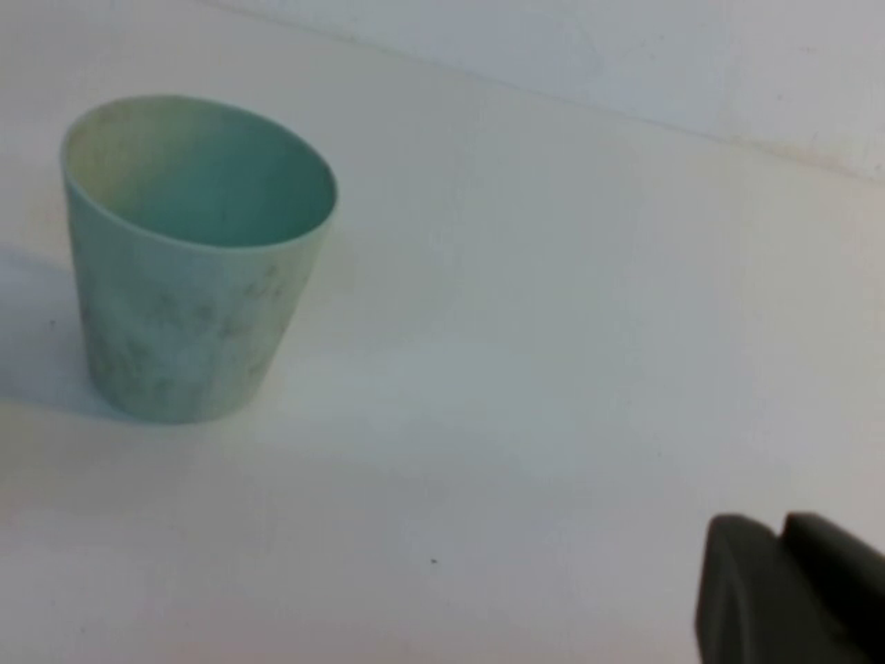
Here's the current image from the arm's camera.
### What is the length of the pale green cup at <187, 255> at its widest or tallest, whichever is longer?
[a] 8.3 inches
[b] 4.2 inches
[b]

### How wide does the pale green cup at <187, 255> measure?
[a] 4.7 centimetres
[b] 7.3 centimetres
[b]

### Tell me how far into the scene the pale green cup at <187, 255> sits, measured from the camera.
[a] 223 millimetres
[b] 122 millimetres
[a]

